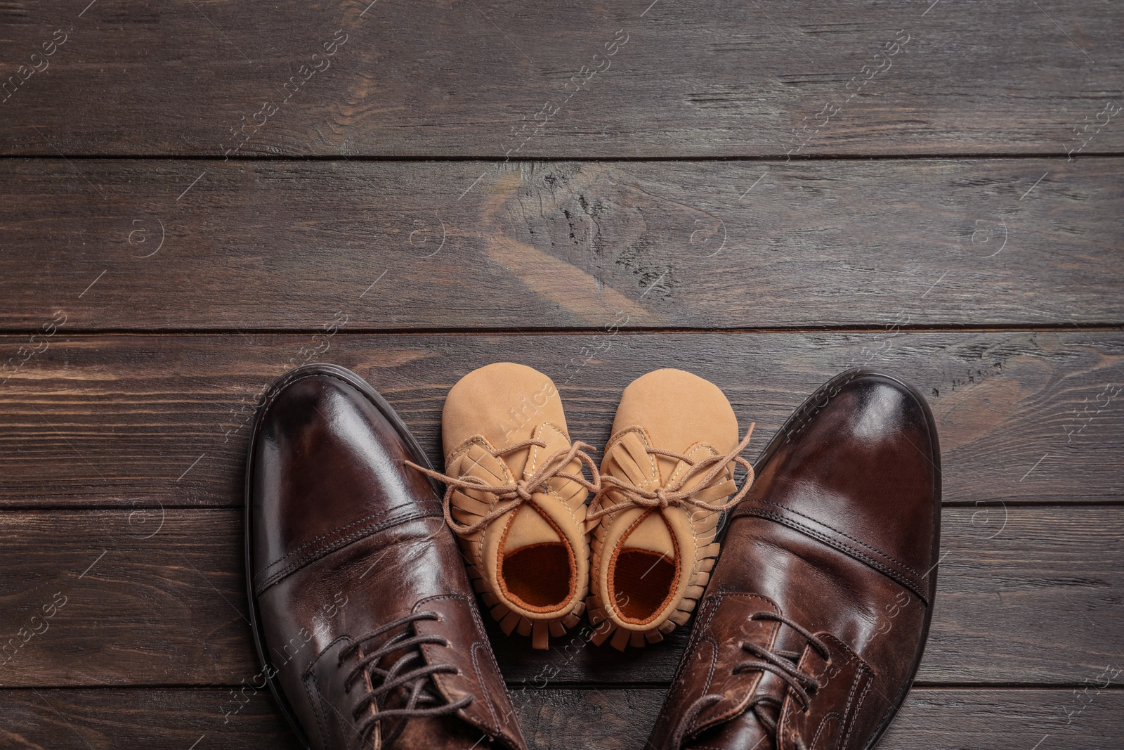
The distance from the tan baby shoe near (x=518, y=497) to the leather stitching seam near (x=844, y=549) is 0.141 metres.
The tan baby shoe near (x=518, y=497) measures 0.064 metres across.
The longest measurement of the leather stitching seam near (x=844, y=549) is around 0.087 metres.
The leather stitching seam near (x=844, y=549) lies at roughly 0.315 metres from the camera.
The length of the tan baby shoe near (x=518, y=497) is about 0.120 metres.
